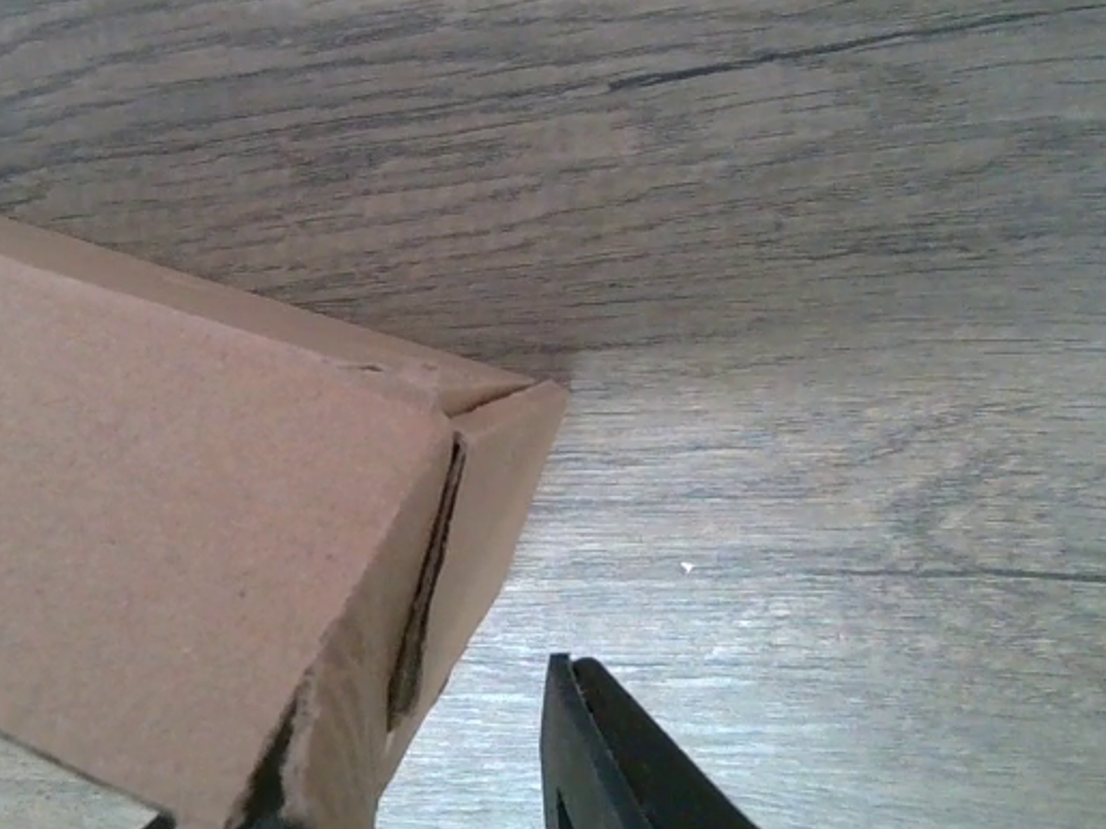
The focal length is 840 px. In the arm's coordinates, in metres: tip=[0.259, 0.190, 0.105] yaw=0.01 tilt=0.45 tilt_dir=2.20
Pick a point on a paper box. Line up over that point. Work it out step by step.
Paper box: pixel (153, 518)
Going straight down, the gripper lands at: (560, 532)
Error right in the picture ≈ -0.022 m
Error up in the picture ≈ 0.025 m
Picture right, in the arm's axes = (cos(yaw), sin(yaw)) = (cos(0.01), sin(0.01)) = (1.000, 0.010)
Picture up, in the arm's axes = (-sin(yaw), cos(yaw)) = (-0.010, 1.000)
Move = error right × picture right + error up × picture up = -0.022 × (1.000, 0.010) + 0.025 × (-0.010, 1.000) = (-0.022, 0.025) m
Target = tip + move = (0.259, 0.190) + (-0.022, 0.025) = (0.237, 0.215) m
Distance to move = √((-0.022)² + 0.025²) = 0.033 m
Lined up before moving (within 0.02 m)? 0.033 ≥ 0.02, so no
